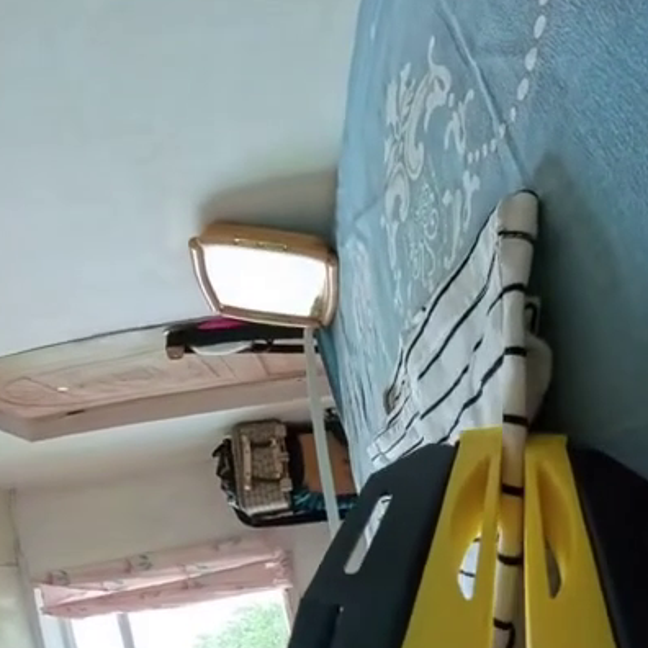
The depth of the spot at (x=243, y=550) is 459.6 centimetres.
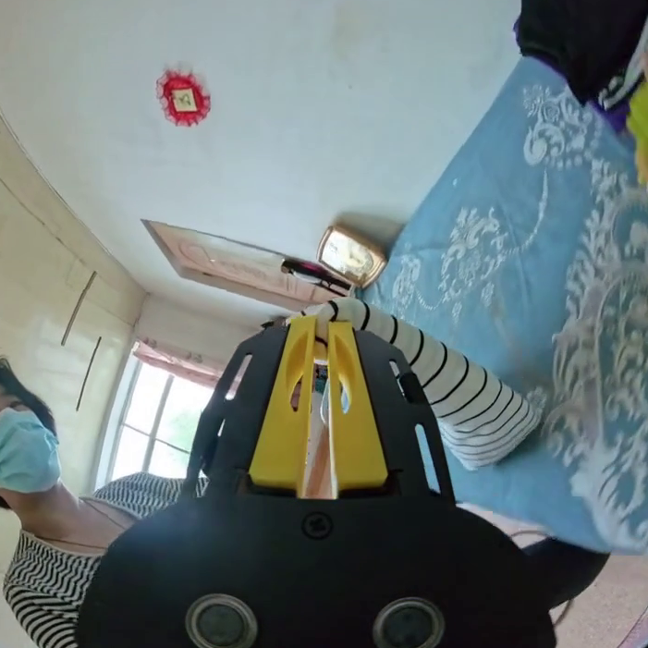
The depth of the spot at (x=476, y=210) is 87.8 centimetres.
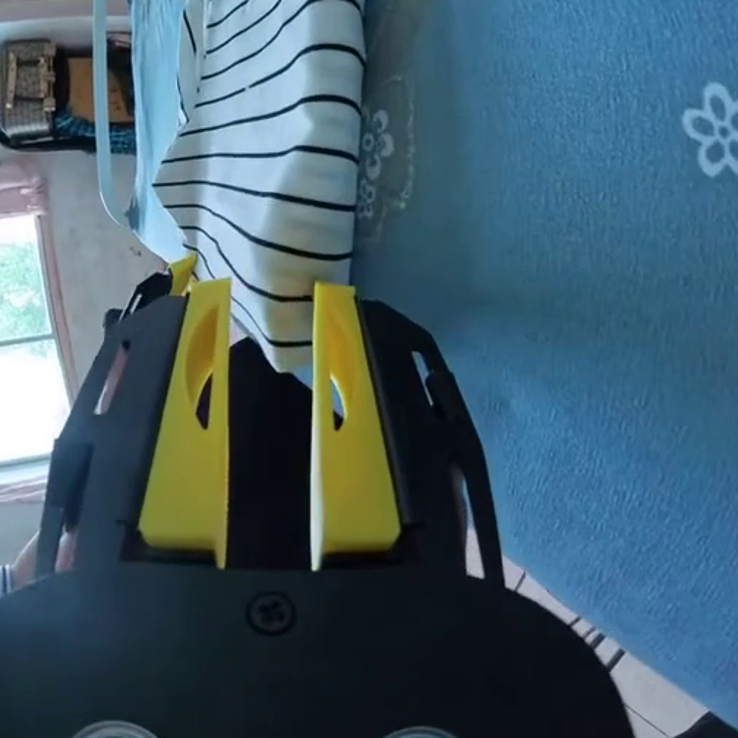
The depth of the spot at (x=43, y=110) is 200.2 centimetres.
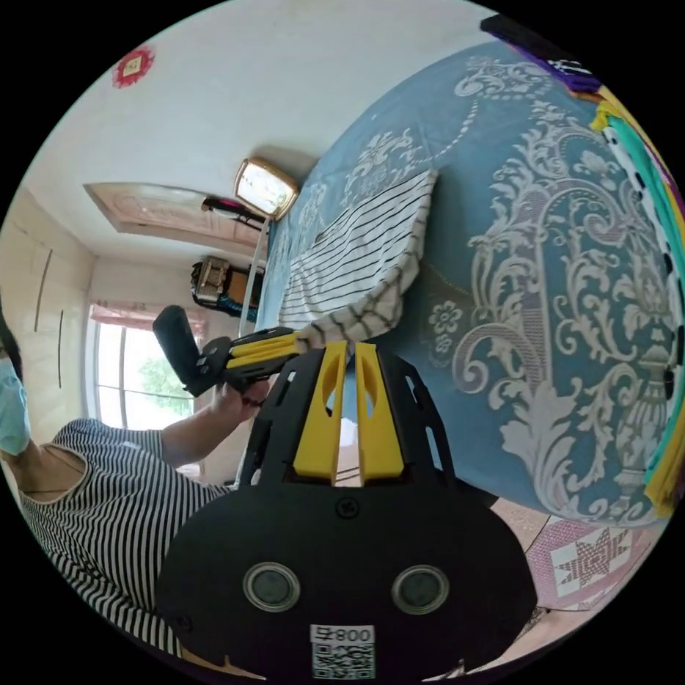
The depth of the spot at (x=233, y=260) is 339.9 centimetres.
